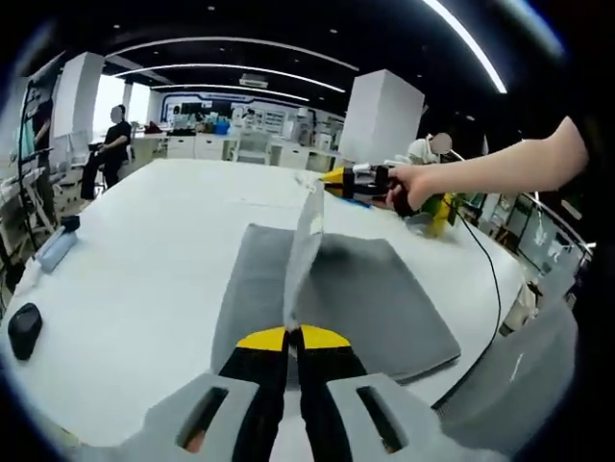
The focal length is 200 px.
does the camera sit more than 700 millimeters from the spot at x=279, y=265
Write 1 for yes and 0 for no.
0
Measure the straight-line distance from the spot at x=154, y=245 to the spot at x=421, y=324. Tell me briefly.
480 millimeters or so.
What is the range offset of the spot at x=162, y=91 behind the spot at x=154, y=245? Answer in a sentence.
It's 3888 millimeters deeper.
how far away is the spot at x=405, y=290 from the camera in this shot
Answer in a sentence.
It's roughly 344 millimeters from the lens.
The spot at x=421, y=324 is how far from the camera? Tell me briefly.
Depth: 269 millimeters.
